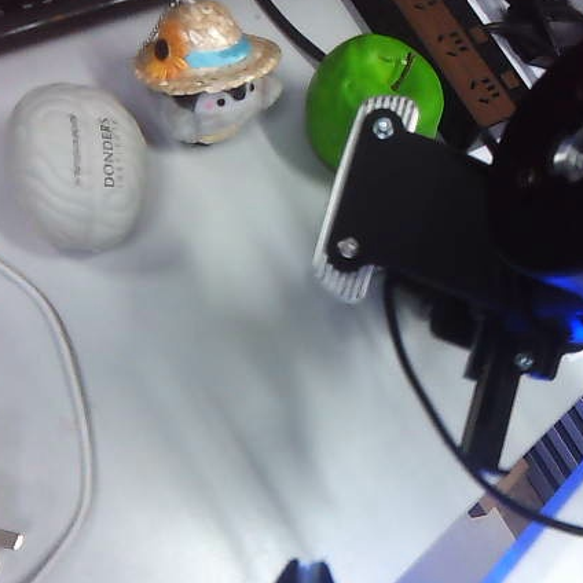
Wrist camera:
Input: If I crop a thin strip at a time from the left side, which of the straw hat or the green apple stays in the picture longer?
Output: the green apple
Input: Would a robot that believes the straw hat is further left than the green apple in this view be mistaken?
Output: no
